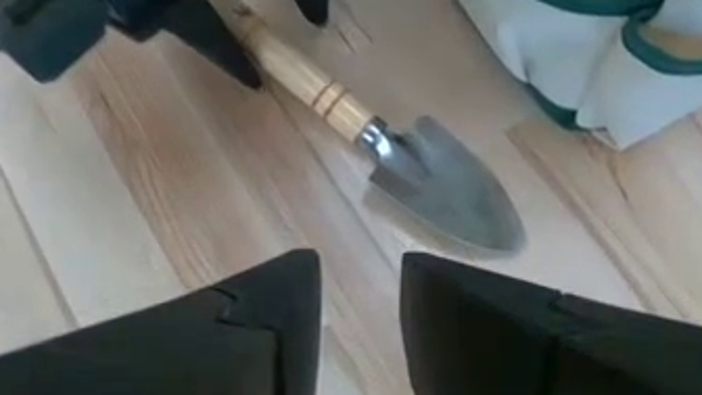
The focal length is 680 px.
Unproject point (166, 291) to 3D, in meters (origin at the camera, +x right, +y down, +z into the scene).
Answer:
(-0.077, 0.039, 0.277)

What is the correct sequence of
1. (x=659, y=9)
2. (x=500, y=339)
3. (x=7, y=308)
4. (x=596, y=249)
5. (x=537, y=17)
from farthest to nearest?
(x=596, y=249) → (x=7, y=308) → (x=537, y=17) → (x=659, y=9) → (x=500, y=339)

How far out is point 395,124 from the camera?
30.6cm

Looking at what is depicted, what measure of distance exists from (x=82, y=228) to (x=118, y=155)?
3.6 cm

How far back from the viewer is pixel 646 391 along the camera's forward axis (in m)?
0.050

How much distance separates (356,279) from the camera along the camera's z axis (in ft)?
0.931

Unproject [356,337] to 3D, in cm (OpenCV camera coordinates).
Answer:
(0.1, 5.6, 27.6)

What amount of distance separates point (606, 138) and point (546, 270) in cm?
6.4

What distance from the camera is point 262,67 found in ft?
0.993

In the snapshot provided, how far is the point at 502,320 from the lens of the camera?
2.84 inches

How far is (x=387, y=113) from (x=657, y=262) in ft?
0.423

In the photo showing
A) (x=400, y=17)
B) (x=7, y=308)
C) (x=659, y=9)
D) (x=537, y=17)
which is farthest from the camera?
(x=400, y=17)

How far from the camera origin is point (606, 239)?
0.296m

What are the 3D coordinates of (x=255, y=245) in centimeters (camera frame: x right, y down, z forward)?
(-4.1, 2.0, 28.5)

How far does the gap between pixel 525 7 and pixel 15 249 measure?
0.226m

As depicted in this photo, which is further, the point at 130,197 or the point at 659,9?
the point at 130,197

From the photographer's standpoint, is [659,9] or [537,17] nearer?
[659,9]

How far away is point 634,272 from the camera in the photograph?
0.292m

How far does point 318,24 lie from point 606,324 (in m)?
0.264

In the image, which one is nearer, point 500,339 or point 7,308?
point 500,339

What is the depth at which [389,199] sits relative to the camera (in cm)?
29.5

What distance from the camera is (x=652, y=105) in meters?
0.245

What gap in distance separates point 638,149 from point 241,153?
0.577 feet
